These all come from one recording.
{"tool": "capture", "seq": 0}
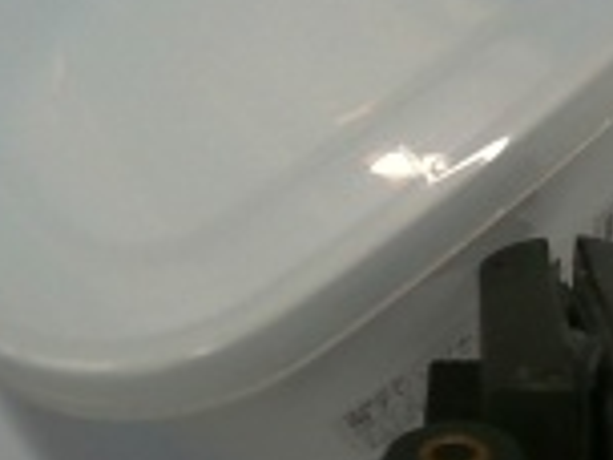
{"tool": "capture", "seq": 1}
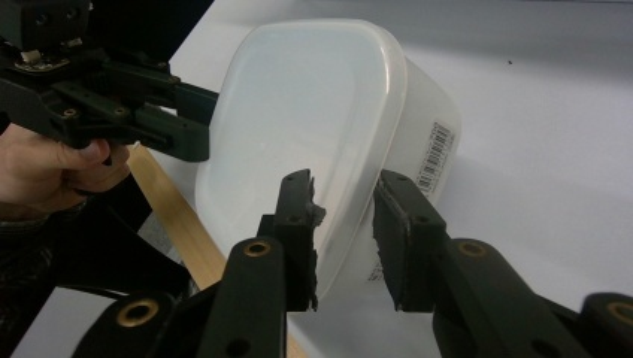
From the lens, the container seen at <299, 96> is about 13.3 centimetres away.
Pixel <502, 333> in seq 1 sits 4.5 centimetres from the camera.
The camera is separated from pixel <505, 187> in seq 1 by 15.8 centimetres.
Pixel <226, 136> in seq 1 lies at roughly 18.0 centimetres from the camera.
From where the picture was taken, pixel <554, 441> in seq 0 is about 7.3 centimetres away.
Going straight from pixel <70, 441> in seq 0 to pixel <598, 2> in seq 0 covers 11.6 centimetres.
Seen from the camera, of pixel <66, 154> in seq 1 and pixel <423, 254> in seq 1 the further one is pixel <66, 154> in seq 1.
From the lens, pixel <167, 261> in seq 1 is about 48.2 centimetres away.
